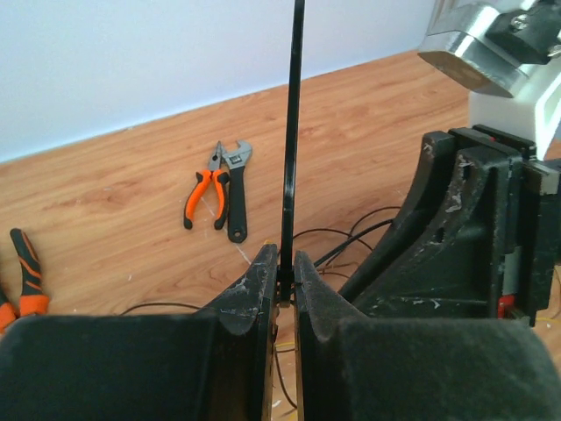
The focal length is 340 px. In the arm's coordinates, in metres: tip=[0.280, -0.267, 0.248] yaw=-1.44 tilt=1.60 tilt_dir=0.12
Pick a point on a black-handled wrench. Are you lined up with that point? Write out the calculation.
Black-handled wrench: pixel (237, 197)
Spot straight below the gripper: (291, 396)
Error right in the image ~ -0.076 m
Error up in the image ~ 0.243 m
Image right, in the arm's axes = (cos(yaw), sin(yaw)) = (cos(-1.44), sin(-1.44)) = (0.130, -0.991)
Image up, in the arm's axes = (-sin(yaw), cos(yaw)) = (0.991, 0.130)
Move = error right * image right + error up * image up = -0.076 * (0.130, -0.991) + 0.243 * (0.991, 0.130) = (0.231, 0.107) m
Goal = tip + move = (0.280, -0.267) + (0.231, 0.107) = (0.511, -0.160) m
Length of the move = sqrt(0.231**2 + 0.107**2) = 0.255 m
Lined up (within 0.02 m)? 0.255 >= 0.02, so no
